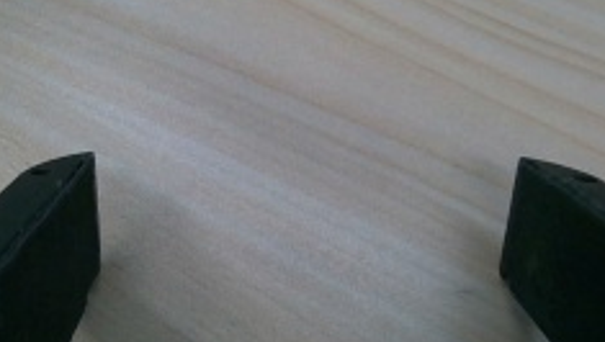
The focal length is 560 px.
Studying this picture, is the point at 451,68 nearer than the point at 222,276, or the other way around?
the point at 222,276

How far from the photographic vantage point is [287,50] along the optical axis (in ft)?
0.422

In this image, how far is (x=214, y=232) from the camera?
0.351 feet

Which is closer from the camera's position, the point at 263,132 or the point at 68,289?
the point at 68,289

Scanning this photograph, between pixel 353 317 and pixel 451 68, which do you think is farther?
pixel 451 68

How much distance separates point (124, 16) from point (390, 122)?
0.067 metres

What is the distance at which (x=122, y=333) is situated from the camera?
0.318 ft

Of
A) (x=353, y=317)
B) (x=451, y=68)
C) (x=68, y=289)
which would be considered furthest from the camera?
(x=451, y=68)

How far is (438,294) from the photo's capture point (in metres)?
0.106

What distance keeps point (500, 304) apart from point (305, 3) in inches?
3.13

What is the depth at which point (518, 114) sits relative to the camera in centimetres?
12.6

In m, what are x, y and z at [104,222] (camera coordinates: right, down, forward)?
(-0.038, 0.010, 0.106)

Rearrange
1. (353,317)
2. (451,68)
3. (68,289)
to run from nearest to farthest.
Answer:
(68,289), (353,317), (451,68)

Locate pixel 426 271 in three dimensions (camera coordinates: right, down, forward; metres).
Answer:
(0.023, 0.018, 0.107)

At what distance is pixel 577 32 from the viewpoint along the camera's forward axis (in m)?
0.138

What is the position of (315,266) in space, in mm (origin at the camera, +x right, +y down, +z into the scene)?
(2, 18, 106)

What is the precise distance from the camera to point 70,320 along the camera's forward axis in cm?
8.0

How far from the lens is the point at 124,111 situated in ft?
0.385

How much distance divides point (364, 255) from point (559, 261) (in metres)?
0.036

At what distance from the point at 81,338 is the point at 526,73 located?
109mm

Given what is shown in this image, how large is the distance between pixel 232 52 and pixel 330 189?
0.040 m

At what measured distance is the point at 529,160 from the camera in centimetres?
9.0
